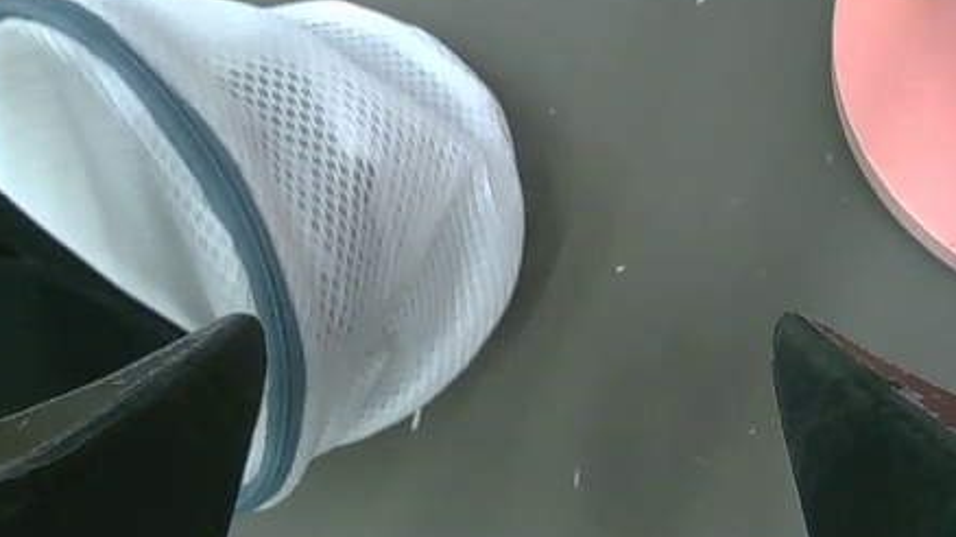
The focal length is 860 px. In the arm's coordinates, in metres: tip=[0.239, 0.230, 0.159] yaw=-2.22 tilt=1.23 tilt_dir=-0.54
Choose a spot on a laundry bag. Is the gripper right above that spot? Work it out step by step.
Laundry bag: at (300, 166)
Going straight down, the gripper lands at: (651, 422)
Gap right in the image ≈ -0.074 m
Gap up in the image ≈ 0.058 m
Image right, in the arm's axes = (cos(yaw), sin(yaw)) = (cos(-2.22), sin(-2.22)) = (-0.605, -0.797)
Image up, in the arm's axes = (-sin(yaw), cos(yaw)) = (0.797, -0.605)
Move = gap right × image right + gap up × image up = -0.074 × (-0.605, -0.797) + 0.058 × (0.797, -0.605) = (0.091, 0.024) m
Goal = tip + move = (0.239, 0.230) + (0.091, 0.024) = (0.330, 0.254) m
Distance to move = √(0.091² + 0.024²) = 0.094 m
Lined up (within 0.02 m)? 0.094 ≥ 0.02, so no
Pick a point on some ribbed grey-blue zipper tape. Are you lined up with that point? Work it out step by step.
Ribbed grey-blue zipper tape: at (197, 145)
Going straight down, the gripper lands at: (651, 422)
Gap right in the image ≈ -0.084 m
Gap up in the image ≈ 0.053 m
Image right, in the arm's axes = (cos(yaw), sin(yaw)) = (cos(-2.22), sin(-2.22)) = (-0.605, -0.797)
Image up, in the arm's axes = (-sin(yaw), cos(yaw)) = (0.797, -0.605)
Move = gap right × image right + gap up × image up = -0.084 × (-0.605, -0.797) + 0.053 × (0.797, -0.605) = (0.093, 0.035) m
Goal = tip + move = (0.239, 0.230) + (0.093, 0.035) = (0.332, 0.265) m
Distance to move = √(0.093² + 0.035²) = 0.099 m
Lined up (within 0.02 m)? 0.099 ≥ 0.02, so no
